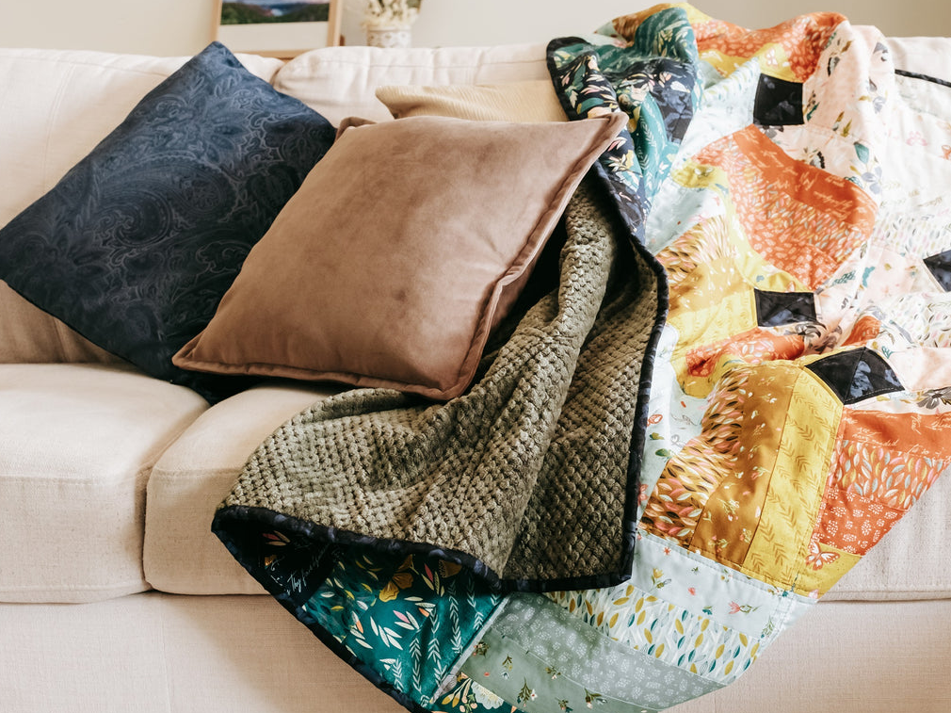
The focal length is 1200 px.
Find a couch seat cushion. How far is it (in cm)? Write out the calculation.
Position in the image: (209, 486)
Opposite edges: (160, 589), (269, 382)
Apparent size = sqrt((269 - 160)^2 + (589 - 382)^2) = 234 px
True size ≈ 24.5 cm
Distance = focal length * true size / apparent size = 1200 * 24.5 / 234 = 125.6 cm
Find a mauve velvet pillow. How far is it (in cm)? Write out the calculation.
Position in the image: (398, 252)
Opposite edges: (182, 367), (619, 114)
Apparent size = sqrt((619 - 182)^2 + (367 - 114)^2) = 505 px
True size ≈ 59.2 cm
Distance = focal length * true size / apparent size = 1200 * 59.2 / 505 = 140.7 cm
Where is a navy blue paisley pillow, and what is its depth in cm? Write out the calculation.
Position in the image: (162, 215)
Opposite edges: (64, 321), (279, 92)
Apparent size = sqrt((279 - 64)^2 + (321 - 92)^2) = 314 px
True size ≈ 42.5 cm
Distance = focal length * true size / apparent size = 1200 * 42.5 / 314 = 162.4 cm
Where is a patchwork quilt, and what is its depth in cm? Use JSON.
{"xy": [740, 380], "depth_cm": 131.0}
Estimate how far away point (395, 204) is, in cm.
141.0
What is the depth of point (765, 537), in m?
1.164
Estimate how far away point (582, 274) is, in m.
1.354
